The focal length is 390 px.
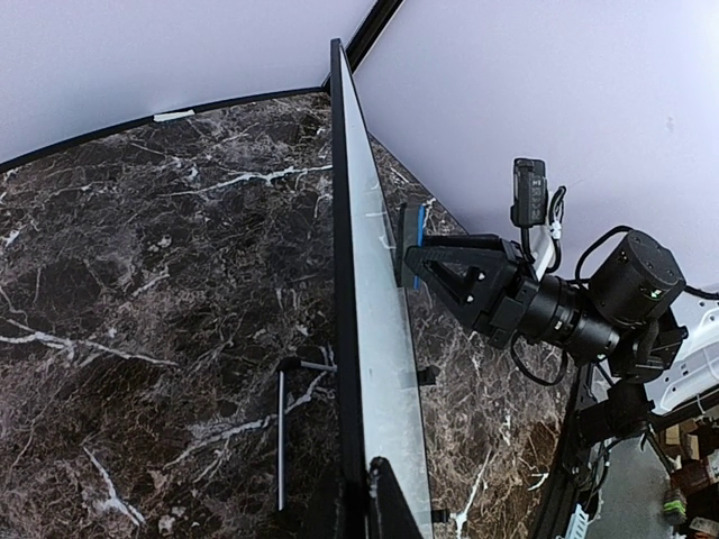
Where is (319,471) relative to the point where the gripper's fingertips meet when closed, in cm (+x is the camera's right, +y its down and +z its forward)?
(-2.9, 12.1, 21.3)

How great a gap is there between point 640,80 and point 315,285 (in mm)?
585

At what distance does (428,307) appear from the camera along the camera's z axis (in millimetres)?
493

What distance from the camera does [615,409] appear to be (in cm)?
44.1

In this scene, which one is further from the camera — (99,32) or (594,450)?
(594,450)

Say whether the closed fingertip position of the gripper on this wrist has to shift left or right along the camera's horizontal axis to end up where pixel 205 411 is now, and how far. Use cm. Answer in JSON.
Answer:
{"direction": "left", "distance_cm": 12.1}

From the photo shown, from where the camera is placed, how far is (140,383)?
271mm

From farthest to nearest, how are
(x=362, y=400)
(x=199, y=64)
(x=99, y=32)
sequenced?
1. (x=199, y=64)
2. (x=99, y=32)
3. (x=362, y=400)

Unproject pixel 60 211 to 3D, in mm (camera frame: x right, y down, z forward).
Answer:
(-285, -58, 302)

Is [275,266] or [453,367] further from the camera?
[453,367]

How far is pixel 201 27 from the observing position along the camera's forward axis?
1.301 feet

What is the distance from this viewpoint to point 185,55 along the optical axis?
418mm

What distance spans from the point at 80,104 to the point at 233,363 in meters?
0.34

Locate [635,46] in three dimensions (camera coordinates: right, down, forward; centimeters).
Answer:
(44.3, -34.7, 41.1)

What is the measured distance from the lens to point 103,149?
366 millimetres

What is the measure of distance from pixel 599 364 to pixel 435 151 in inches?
21.52

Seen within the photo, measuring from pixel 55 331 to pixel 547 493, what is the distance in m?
0.59

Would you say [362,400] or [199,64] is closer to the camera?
[362,400]

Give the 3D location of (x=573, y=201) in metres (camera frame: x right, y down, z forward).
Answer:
(0.388, -0.120, 0.584)

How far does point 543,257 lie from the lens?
27.6cm

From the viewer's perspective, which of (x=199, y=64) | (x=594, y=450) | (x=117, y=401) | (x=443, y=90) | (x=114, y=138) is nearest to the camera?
(x=117, y=401)

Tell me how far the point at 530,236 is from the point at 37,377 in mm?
406

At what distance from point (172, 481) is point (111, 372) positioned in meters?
0.10

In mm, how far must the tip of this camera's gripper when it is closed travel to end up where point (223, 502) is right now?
227

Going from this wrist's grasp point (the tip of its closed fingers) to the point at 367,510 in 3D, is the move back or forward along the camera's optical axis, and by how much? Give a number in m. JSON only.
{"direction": "back", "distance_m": 0.019}

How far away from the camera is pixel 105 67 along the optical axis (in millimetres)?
334

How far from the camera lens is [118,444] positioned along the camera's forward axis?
23.5 centimetres
